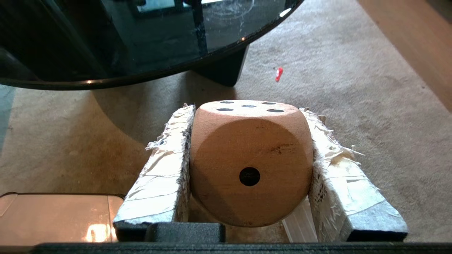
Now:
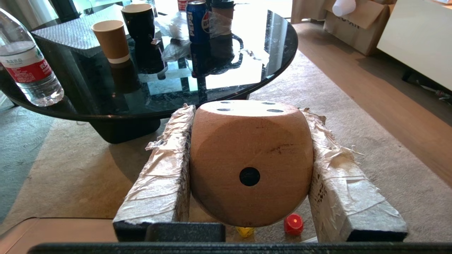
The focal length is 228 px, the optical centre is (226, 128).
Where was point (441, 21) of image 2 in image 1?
out of view
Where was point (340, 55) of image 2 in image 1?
out of view
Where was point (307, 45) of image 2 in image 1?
out of view
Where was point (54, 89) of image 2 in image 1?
out of view
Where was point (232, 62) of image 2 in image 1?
out of view
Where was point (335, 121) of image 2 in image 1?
[352, 55]
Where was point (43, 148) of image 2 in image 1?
[17, 93]
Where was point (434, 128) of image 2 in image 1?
out of view
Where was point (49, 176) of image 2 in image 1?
[31, 126]
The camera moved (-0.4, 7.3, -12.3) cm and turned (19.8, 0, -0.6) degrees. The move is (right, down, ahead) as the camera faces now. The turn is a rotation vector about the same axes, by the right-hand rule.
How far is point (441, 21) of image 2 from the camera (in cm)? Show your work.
Same point in image 1: out of view, so can't triangulate
Estimated depth ≈ 109.8 cm
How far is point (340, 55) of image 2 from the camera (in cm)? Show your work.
Same point in image 1: out of view, so can't triangulate
Estimated depth ≈ 164.0 cm
